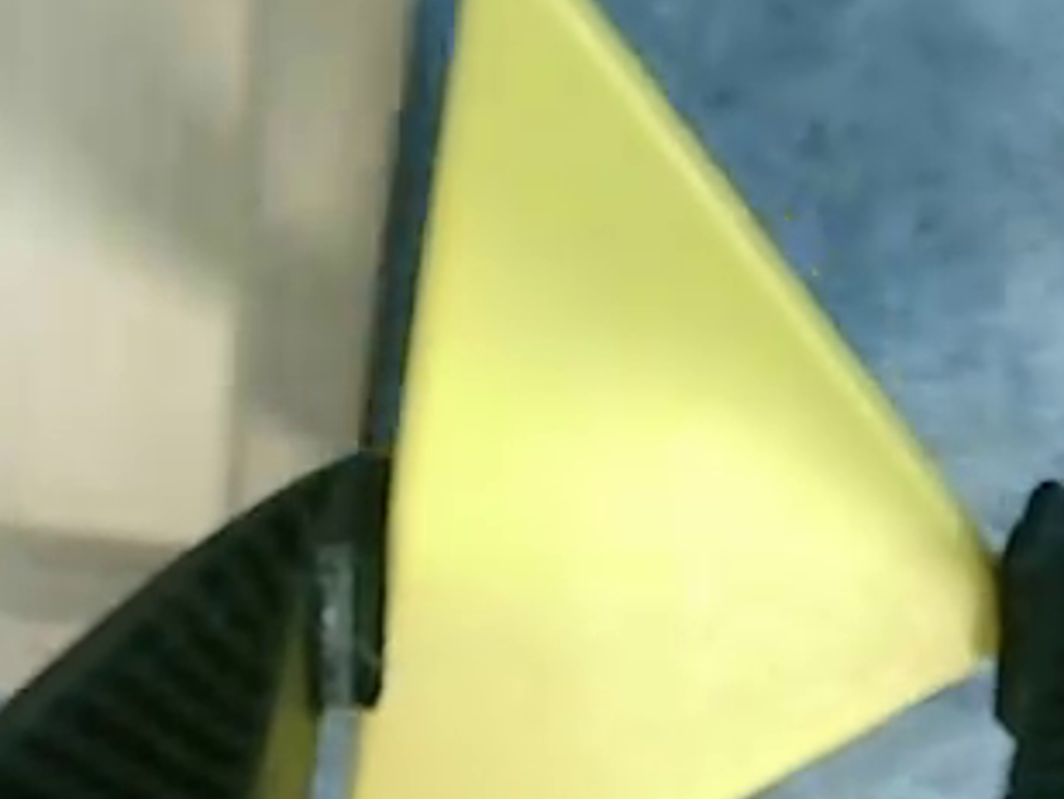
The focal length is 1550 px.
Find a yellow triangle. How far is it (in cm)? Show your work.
Location: (683, 556)
Opposite edges: (396, 450), (973, 527)
Size in the image = √((973 - 396)² + (527 - 450)²) = 582 px
True size ≈ 4.2 cm
Depth = focal length · true size / size in the image = 1550 · 4.2 / 582 = 11.2 cm
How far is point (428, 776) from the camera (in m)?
0.121
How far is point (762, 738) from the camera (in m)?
0.117
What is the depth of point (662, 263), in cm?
10.5
